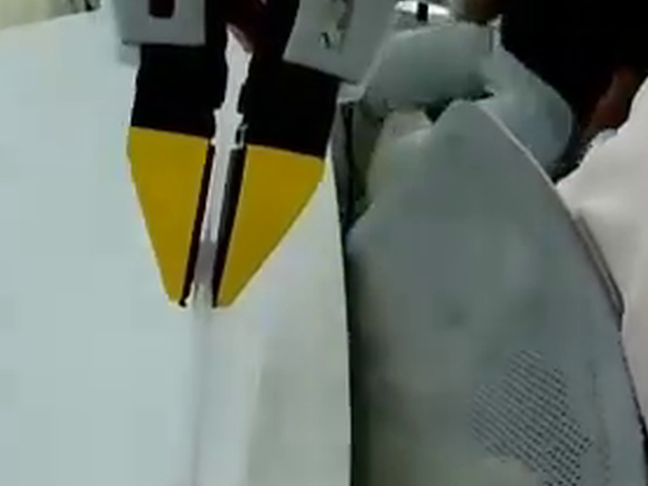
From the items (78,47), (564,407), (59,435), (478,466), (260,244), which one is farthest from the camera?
(78,47)

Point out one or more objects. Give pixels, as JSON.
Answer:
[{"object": "bag", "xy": [200, 412]}]

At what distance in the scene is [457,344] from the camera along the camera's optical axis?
0.307 m

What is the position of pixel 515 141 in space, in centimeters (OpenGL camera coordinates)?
(12.1, 6.3, -28.7)

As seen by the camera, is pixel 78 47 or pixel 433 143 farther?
pixel 78 47

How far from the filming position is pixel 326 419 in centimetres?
32.5

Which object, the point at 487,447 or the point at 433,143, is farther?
the point at 433,143

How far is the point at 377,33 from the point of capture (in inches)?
4.85

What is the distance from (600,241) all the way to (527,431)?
10.8 centimetres

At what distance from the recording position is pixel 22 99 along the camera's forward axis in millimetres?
544

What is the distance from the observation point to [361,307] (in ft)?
1.271

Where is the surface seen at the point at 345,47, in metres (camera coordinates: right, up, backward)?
(0.008, 0.050, -0.122)

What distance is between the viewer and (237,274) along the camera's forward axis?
131 millimetres

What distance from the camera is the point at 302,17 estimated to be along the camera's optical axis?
11.7 cm

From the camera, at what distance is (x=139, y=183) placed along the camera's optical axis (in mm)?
117

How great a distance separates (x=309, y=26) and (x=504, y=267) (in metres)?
0.213

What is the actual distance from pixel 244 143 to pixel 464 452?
0.242 metres

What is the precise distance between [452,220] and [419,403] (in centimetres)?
12.1
